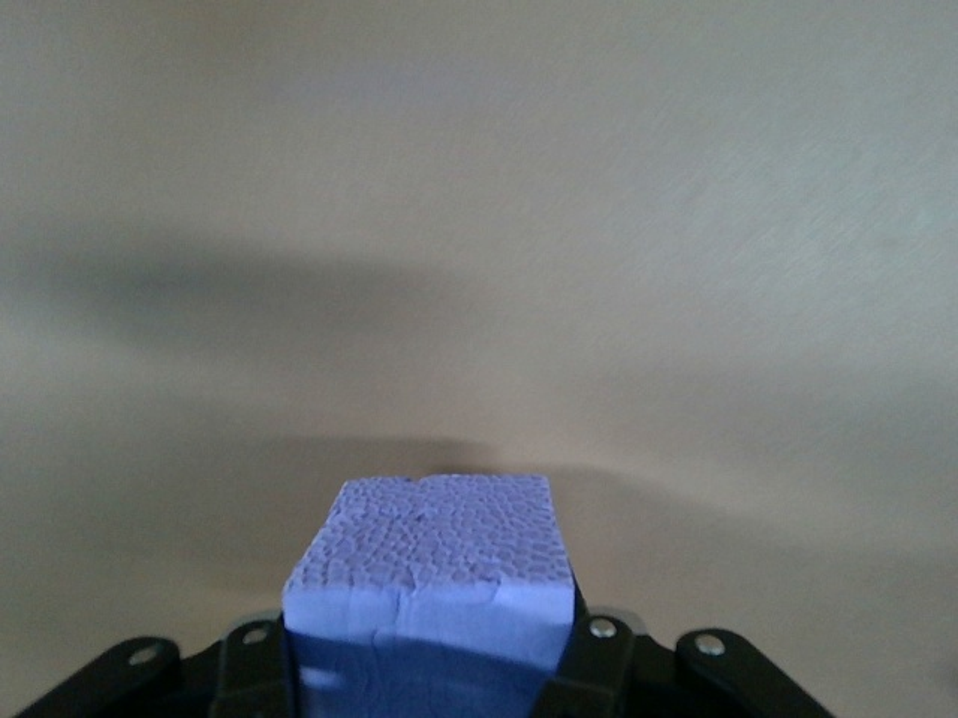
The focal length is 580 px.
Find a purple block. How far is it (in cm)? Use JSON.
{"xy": [430, 594], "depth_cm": 11.4}
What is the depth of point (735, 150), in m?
0.184
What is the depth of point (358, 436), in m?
0.210
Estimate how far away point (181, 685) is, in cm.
10.4
